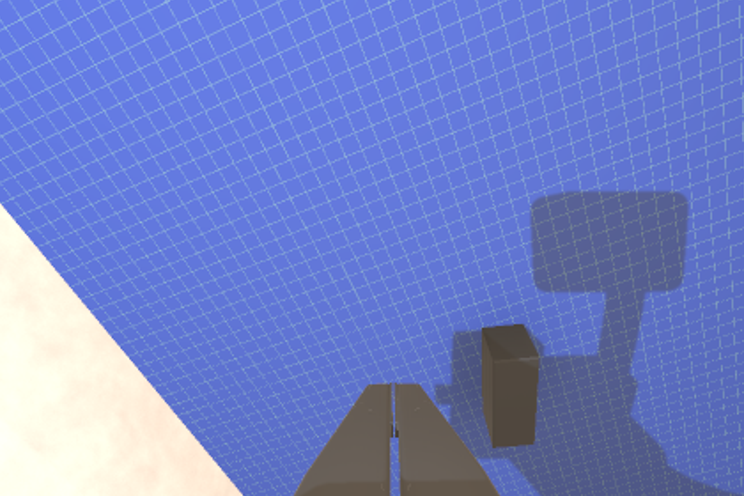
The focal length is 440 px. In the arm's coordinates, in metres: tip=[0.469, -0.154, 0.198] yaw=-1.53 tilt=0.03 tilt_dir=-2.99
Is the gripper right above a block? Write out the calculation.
Block: at (509, 385)
Going straight down, the gripper lands at: (389, 244)
Offset right in the image ≈ 0.067 m
Offset up in the image ≈ -0.076 m
Image right, in the arm's axes = (cos(yaw), sin(yaw)) = (cos(-1.53), sin(-1.53)) = (0.041, -0.999)
Image up, in the arm's axes = (-sin(yaw), cos(yaw)) = (0.999, 0.041)
Move = offset right × image right + offset up × image up = 0.067 × (0.041, -0.999) + (-0.076) × (0.999, 0.041) = (-0.073, -0.070) m
New position = tip + move = (0.469, -0.154) + (-0.073, -0.070) = (0.396, -0.224) m
Length of the move = √((-0.073)² + (-0.070)²) = 0.101 m
Lined up (within 0.02 m)? 0.101 ≥ 0.02, so no
